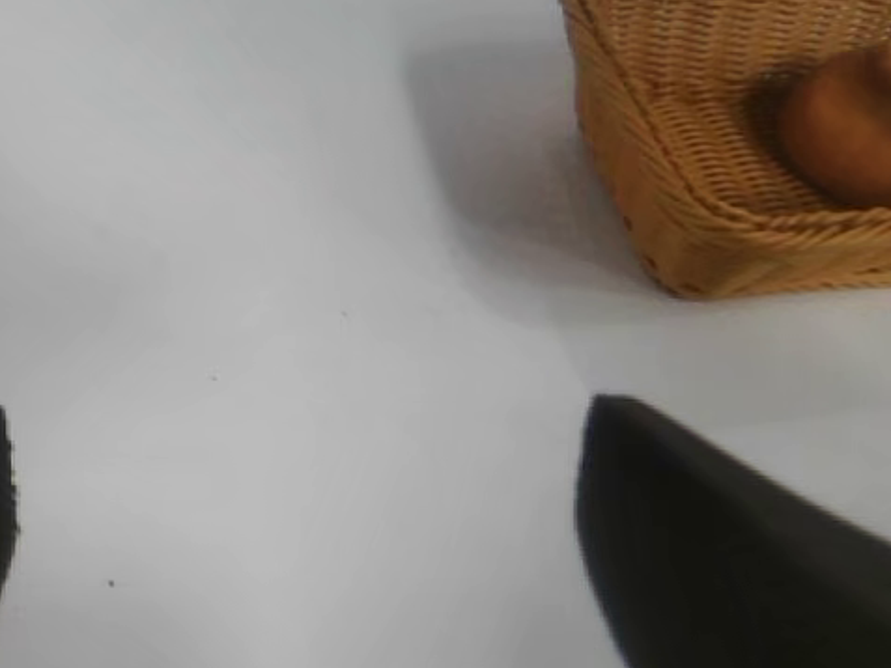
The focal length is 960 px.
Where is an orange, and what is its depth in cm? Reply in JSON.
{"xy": [843, 124], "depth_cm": 47.6}
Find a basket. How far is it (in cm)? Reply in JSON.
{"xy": [667, 198], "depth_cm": 40.3}
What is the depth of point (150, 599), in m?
0.36
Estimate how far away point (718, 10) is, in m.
0.52
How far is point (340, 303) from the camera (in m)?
0.45
